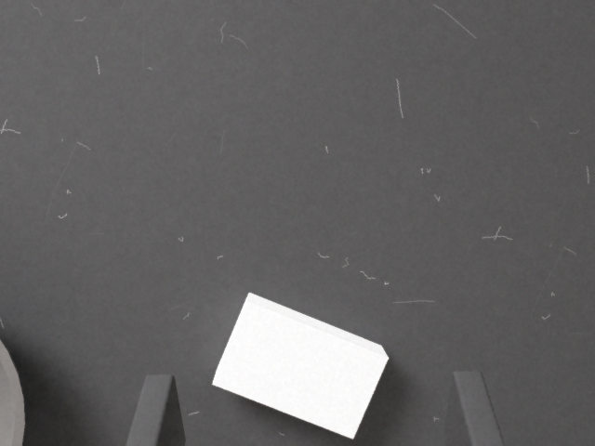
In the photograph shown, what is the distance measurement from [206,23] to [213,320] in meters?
0.098

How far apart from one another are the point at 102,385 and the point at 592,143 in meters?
0.184

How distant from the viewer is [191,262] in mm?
213

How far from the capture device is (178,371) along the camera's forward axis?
0.216 metres

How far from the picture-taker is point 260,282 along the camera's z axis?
21.5 centimetres

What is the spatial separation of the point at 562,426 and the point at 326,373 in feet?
0.293

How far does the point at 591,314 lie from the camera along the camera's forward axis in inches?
8.63

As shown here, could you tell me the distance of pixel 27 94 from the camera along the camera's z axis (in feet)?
0.678

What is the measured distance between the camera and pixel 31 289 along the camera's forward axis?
0.212 meters

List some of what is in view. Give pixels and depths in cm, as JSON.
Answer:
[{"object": "block", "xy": [300, 366], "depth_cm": 20.2}]

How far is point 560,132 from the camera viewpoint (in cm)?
21.3

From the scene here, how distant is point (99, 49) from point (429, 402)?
0.162 m

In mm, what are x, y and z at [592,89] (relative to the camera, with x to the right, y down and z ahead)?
(99, -45, 212)

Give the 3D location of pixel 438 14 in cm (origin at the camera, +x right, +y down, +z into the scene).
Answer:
(4.6, -6.8, 20.9)

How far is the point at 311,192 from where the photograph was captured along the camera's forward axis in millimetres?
212
